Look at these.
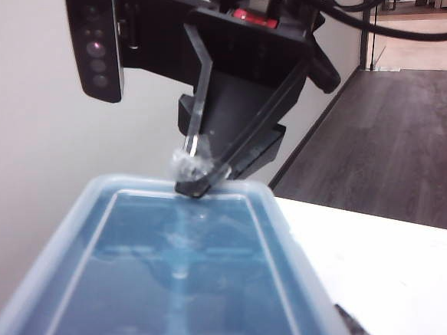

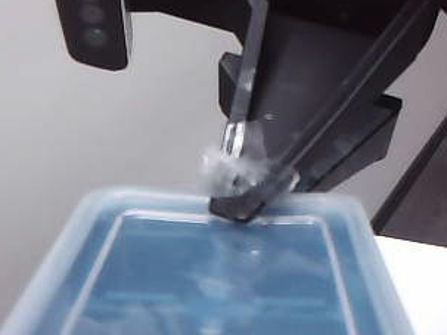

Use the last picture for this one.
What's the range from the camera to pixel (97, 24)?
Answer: It's about 8.9 in away.
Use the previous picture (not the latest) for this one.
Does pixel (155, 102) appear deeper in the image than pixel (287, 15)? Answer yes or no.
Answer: Yes
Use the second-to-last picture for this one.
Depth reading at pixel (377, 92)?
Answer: I'd estimate 107.7 in.
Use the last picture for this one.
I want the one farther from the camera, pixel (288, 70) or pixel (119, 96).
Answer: My answer is pixel (119, 96).
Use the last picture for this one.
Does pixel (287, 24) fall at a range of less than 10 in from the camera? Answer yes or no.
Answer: Yes
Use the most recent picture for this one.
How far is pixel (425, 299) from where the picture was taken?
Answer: 22.0 in or so.
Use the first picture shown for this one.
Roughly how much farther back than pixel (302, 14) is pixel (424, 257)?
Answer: Just about 12.7 in.
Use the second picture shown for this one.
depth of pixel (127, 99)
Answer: Somewhere near 34.7 in.
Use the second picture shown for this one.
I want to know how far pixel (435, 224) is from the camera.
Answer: 67.3 in from the camera.
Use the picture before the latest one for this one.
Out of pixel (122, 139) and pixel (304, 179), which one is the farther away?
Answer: Pixel (304, 179) is further.
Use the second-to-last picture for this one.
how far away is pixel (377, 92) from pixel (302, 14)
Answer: Looks like 113.4 in.
